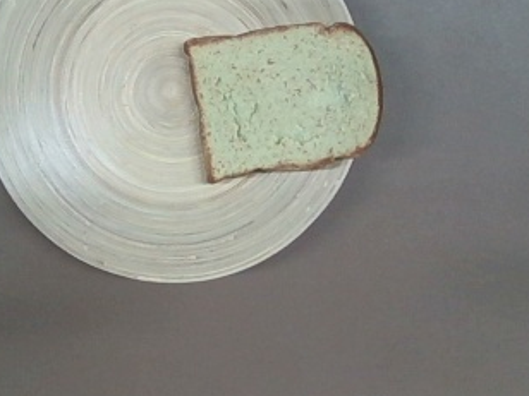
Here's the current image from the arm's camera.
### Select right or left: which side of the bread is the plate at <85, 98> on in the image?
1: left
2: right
1

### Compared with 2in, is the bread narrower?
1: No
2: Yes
1

